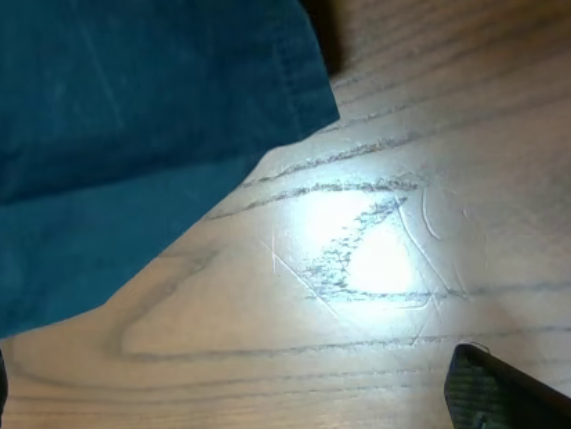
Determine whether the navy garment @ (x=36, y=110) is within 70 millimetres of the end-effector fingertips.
No
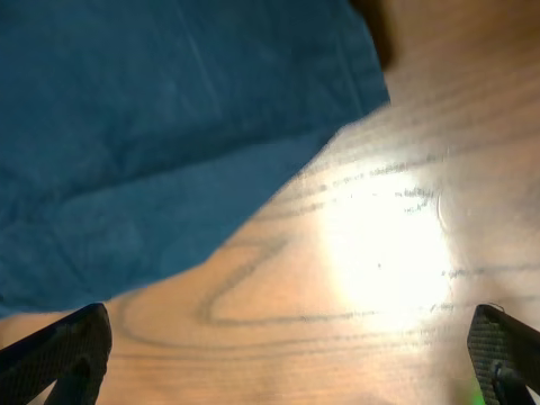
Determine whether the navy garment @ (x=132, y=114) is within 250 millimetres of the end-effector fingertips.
Yes
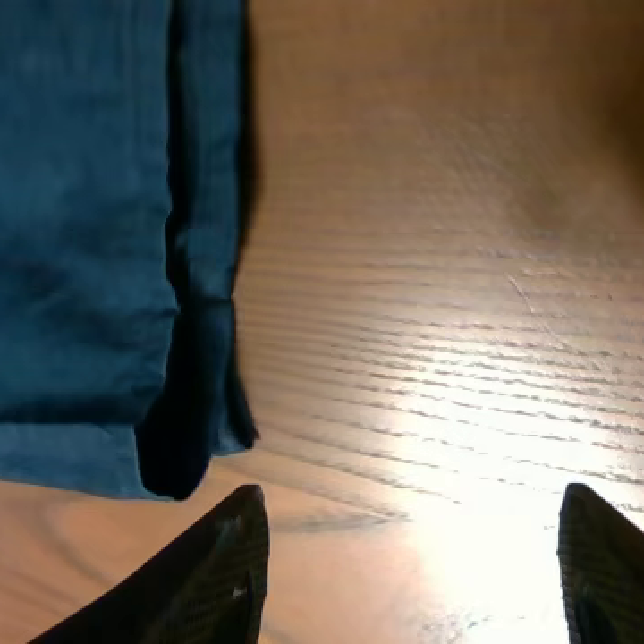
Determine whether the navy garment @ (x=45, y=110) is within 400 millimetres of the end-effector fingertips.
Yes
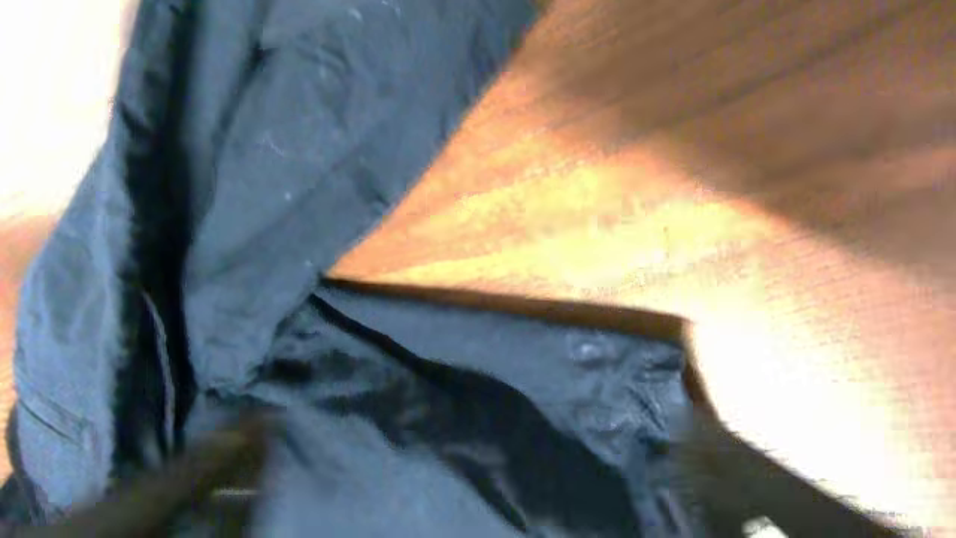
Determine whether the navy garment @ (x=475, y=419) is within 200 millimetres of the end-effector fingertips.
Yes
